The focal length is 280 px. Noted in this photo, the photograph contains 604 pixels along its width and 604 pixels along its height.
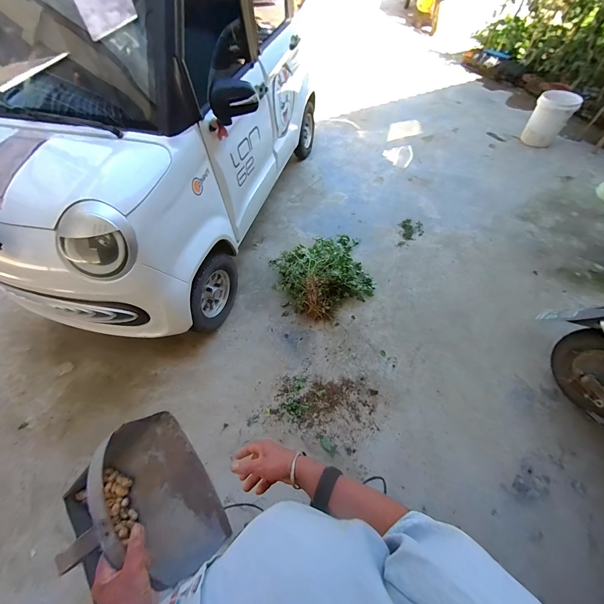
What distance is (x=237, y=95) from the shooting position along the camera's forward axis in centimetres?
112.1

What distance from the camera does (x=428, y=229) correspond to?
2096 mm

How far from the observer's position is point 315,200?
7.654ft

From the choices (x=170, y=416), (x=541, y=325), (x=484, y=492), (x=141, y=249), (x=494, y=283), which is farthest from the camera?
(x=494, y=283)

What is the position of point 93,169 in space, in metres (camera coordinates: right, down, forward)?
(-0.753, -0.478, 1.008)

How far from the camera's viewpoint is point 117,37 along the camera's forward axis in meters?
1.65

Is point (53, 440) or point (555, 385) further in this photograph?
point (555, 385)

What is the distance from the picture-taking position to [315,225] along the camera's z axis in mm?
2184

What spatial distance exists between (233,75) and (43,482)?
1998 mm

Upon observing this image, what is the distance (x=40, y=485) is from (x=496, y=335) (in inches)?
95.41

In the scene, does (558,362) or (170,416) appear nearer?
(170,416)

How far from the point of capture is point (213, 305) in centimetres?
156.0

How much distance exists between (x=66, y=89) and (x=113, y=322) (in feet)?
4.43

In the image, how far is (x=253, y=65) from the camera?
1399 mm

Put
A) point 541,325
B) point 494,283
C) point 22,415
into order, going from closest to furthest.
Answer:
1. point 22,415
2. point 541,325
3. point 494,283

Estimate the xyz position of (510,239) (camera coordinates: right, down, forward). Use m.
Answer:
(1.539, -0.460, 2.065)

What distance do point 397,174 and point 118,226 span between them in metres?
2.28

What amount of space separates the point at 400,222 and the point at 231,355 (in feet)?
5.19

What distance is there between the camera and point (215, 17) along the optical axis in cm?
190.6

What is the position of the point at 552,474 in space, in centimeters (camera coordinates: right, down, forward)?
(114.2, 78.7, 127.5)

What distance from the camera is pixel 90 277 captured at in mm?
1022

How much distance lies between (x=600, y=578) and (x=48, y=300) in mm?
2503

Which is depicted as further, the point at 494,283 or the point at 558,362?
the point at 494,283
